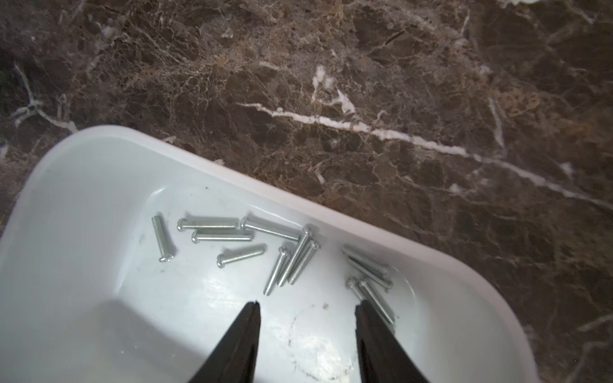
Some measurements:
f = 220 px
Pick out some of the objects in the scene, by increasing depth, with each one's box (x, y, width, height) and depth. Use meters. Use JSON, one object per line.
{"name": "silver metal screw", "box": [359, 280, 36, 45], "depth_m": 0.145}
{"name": "silver metal screw", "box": [347, 258, 46, 34], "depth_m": 0.146}
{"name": "silver metal screw", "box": [341, 244, 49, 34], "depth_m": 0.147}
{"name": "silver metal screw", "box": [345, 277, 22, 25], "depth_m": 0.148}
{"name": "silver metal screw", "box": [288, 239, 33, 46], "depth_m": 0.153}
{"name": "silver metal screw", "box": [277, 226, 35, 61], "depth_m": 0.153}
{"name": "silver metal screw", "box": [263, 246, 27, 50], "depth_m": 0.154}
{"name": "white plastic bin", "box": [0, 126, 538, 257], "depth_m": 0.155}
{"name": "silver metal screw", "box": [217, 244, 49, 24], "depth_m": 0.158}
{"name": "silver metal screw", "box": [239, 216, 60, 26], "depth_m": 0.159}
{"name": "silver metal screw", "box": [192, 230, 62, 14], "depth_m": 0.162}
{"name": "silver metal screw", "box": [177, 218, 62, 14], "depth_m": 0.162}
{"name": "silver metal screw", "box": [152, 215, 22, 47], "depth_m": 0.164}

